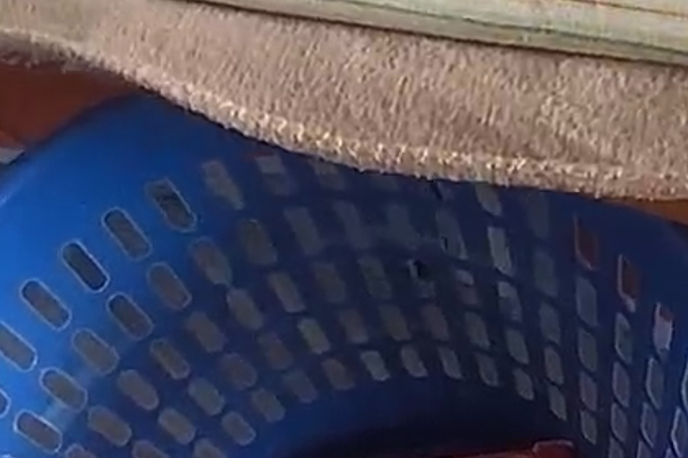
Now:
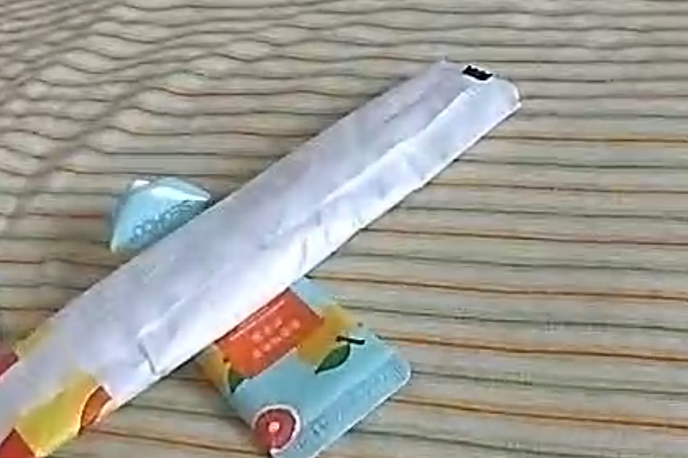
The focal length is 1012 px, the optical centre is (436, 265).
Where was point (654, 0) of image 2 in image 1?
out of view
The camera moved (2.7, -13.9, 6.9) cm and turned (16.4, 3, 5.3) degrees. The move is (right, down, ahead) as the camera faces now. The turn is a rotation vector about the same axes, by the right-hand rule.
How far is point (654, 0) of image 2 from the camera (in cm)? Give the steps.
In image 1: out of view, so can't triangulate
Estimated depth ≈ 31.3 cm
